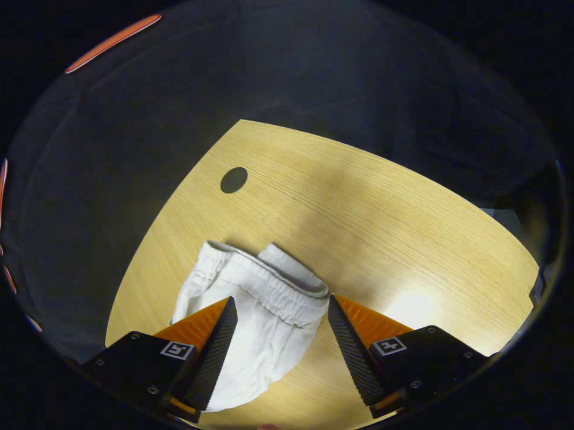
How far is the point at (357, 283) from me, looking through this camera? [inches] About 8.1 in.
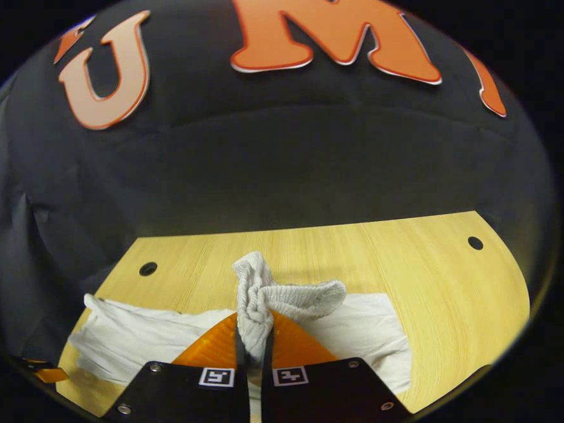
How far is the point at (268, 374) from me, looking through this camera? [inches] About 2.2 in.
